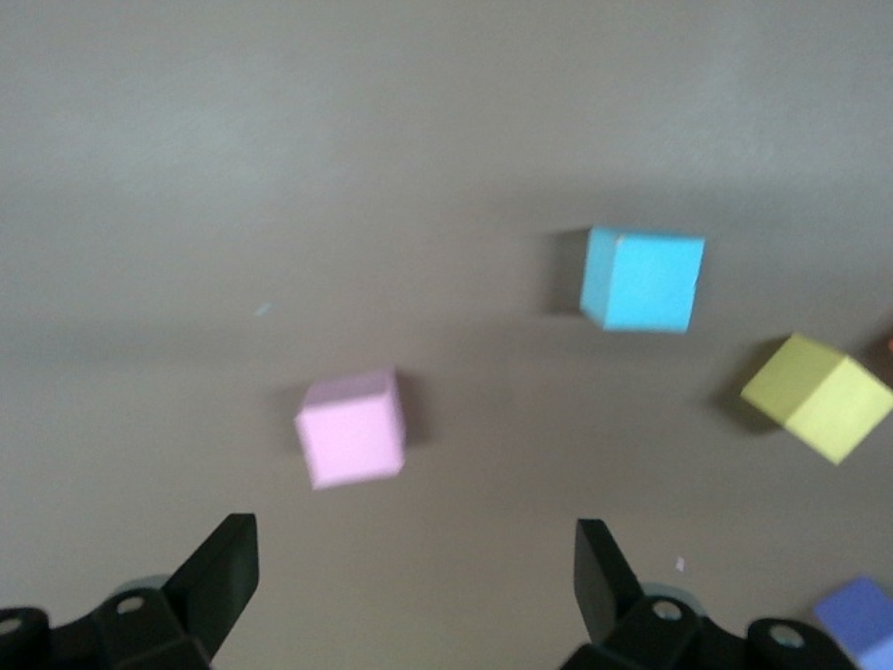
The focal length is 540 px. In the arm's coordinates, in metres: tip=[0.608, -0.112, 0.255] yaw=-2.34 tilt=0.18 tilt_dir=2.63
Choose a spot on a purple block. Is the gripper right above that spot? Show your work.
Purple block: at (349, 422)
Spot straight below the gripper: (420, 331)
Gap right in the image: about -0.051 m
Gap up in the image: about -0.051 m
Image right, in the arm's axes = (cos(yaw), sin(yaw)) = (cos(-2.34), sin(-2.34)) = (-0.696, -0.718)
Image up, in the arm's axes = (-sin(yaw), cos(yaw)) = (0.718, -0.696)
Move = gap right * image right + gap up * image up = -0.051 * (-0.696, -0.718) + (-0.051) * (0.718, -0.696) = (-0.001, 0.072) m
Target = tip + move = (0.608, -0.112) + (-0.001, 0.072) = (0.607, -0.040) m
Distance to move = sqrt((-0.001)^2 + 0.072^2) = 0.072 m
Lined up (within 0.02 m)? 0.072 >= 0.02, so no
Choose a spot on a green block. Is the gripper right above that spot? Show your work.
Green block: at (811, 387)
Spot straight below the gripper: (420, 331)
Gap right in the image: about 0.286 m
Gap up in the image: about -0.039 m
Image right, in the arm's axes = (cos(yaw), sin(yaw)) = (cos(-2.34), sin(-2.34)) = (-0.696, -0.718)
Image up, in the arm's axes = (-sin(yaw), cos(yaw)) = (0.718, -0.696)
Move = gap right * image right + gap up * image up = 0.286 * (-0.696, -0.718) + (-0.039) * (0.718, -0.696) = (-0.227, -0.178) m
Target = tip + move = (0.608, -0.112) + (-0.227, -0.178) = (0.381, -0.290) m
Distance to move = sqrt((-0.227)^2 + (-0.178)^2) = 0.288 m
Lined up (within 0.02 m)? 0.288 >= 0.02, so no
